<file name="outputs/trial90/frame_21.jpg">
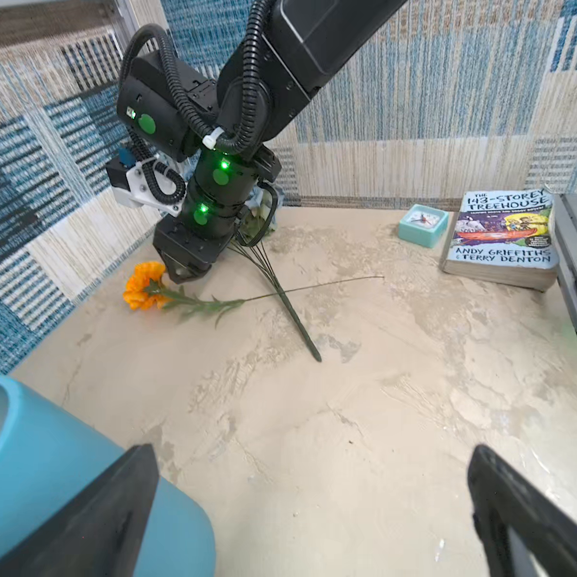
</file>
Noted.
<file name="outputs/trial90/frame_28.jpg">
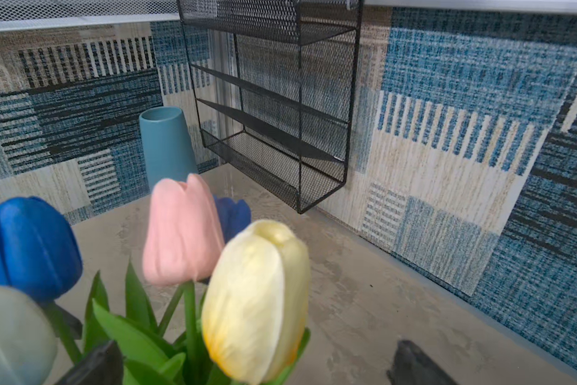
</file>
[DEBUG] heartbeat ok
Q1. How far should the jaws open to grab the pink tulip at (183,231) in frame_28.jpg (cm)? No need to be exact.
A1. 3 centimetres.

